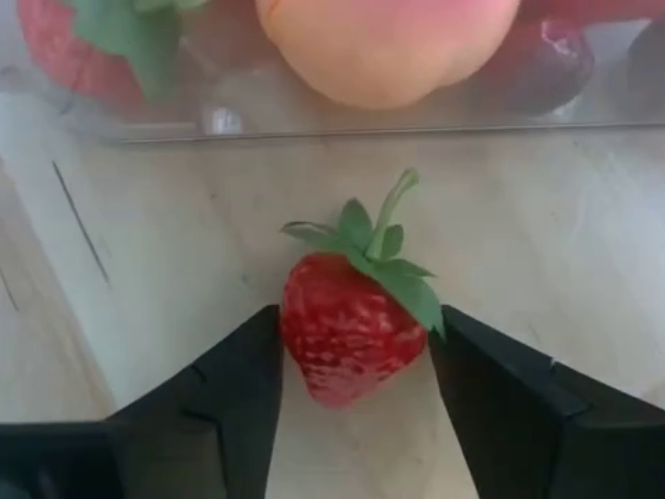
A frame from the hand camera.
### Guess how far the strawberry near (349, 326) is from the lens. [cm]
Roughly 8.8cm.

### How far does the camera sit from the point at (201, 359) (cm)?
7.5cm or so.

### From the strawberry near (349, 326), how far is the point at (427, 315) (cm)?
I get 1.6cm.

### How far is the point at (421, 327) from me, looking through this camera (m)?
Close to 0.093m.

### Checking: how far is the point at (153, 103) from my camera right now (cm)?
Depth: 11.2cm.

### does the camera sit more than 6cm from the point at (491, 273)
yes

